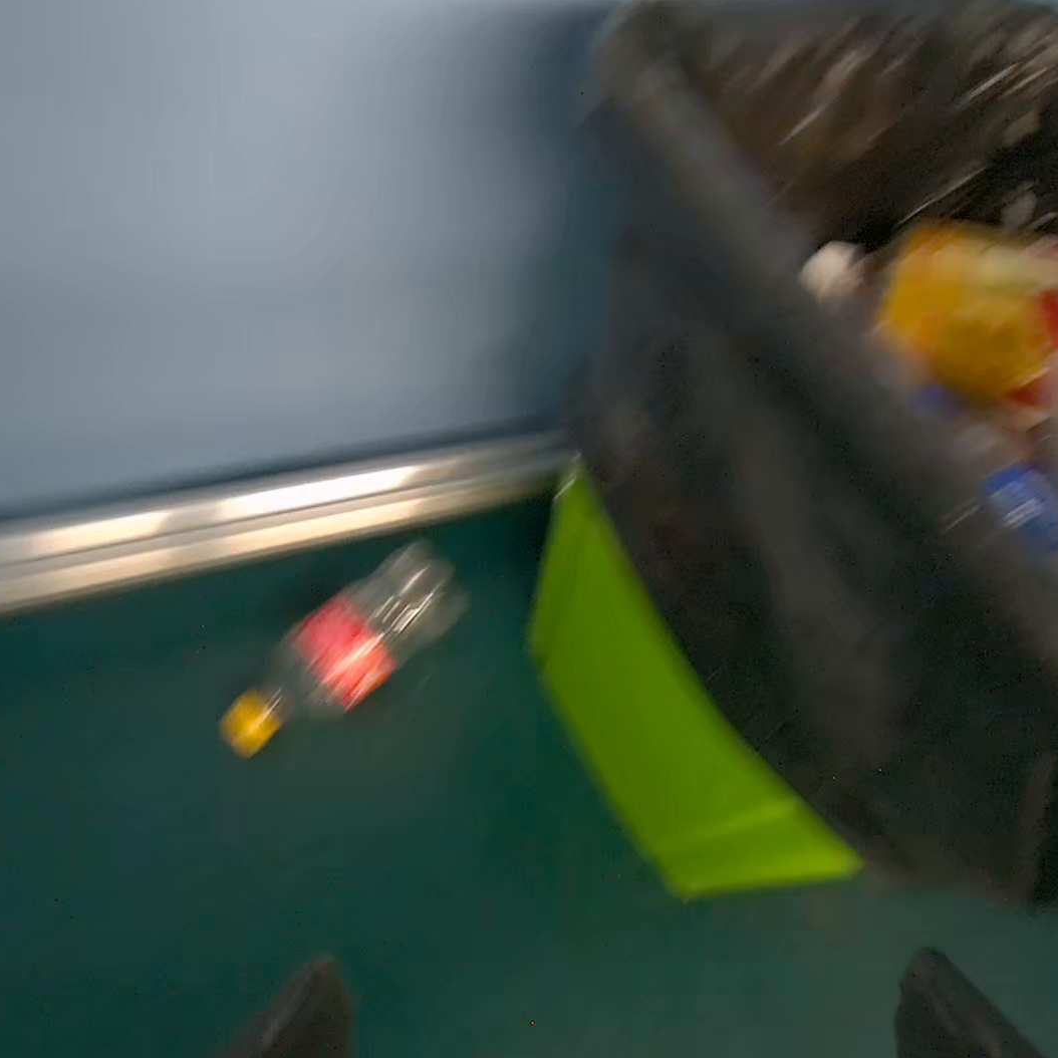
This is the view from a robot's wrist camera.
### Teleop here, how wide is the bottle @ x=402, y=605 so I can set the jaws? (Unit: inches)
Maybe 2.3in.

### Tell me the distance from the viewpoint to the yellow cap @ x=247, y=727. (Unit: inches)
Maybe 16.7in.

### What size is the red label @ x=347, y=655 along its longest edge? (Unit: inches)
I'd say 2.3in.

